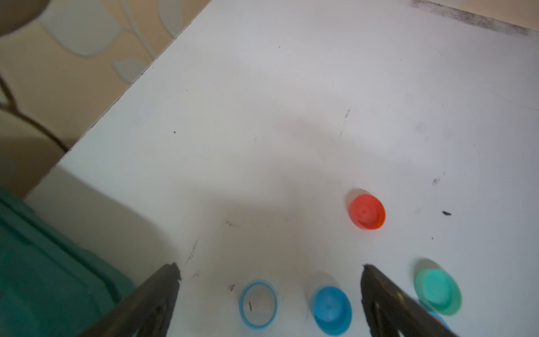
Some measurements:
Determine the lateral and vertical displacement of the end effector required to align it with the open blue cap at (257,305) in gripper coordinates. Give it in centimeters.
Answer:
Left: 0.7 cm; down: 4.7 cm
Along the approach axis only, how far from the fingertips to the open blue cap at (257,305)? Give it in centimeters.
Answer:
1.1 cm
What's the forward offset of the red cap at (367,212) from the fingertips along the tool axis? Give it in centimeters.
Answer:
6.1 cm
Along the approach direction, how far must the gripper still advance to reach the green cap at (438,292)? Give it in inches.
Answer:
0.8 in
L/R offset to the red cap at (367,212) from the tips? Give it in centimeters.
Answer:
Right: 8.2 cm
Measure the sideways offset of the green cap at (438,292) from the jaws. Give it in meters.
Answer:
Right: 0.123 m
